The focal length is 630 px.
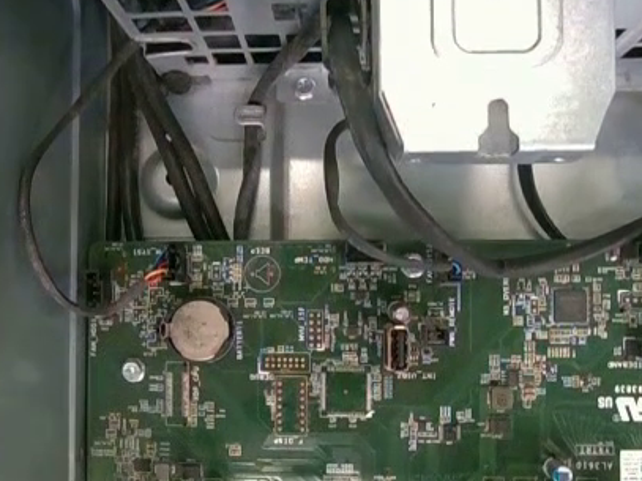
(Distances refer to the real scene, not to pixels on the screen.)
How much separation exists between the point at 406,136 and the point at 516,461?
0.126m

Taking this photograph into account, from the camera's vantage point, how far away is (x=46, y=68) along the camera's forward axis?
0.192 meters

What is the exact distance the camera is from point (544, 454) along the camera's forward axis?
202mm

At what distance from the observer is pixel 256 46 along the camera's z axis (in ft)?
0.688

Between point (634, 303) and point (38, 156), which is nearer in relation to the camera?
point (38, 156)

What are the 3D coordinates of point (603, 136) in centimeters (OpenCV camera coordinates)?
(10.0, -3.7, 22.7)

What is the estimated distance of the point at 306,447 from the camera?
8.03 inches

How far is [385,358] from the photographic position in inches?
8.08

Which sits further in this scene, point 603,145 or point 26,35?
point 603,145

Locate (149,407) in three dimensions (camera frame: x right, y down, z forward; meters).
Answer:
(-0.058, 0.057, 0.207)

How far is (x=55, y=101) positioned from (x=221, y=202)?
0.065 m

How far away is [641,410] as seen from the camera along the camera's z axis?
0.203 meters

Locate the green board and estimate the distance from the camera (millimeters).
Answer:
(434, 379), 206 millimeters

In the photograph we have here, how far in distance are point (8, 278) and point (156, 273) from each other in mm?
42

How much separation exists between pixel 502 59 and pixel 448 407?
11.7 centimetres

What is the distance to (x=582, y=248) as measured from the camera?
20.0cm

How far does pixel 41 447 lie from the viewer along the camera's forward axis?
18.1cm

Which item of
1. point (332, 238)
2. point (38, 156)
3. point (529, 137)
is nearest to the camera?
point (529, 137)
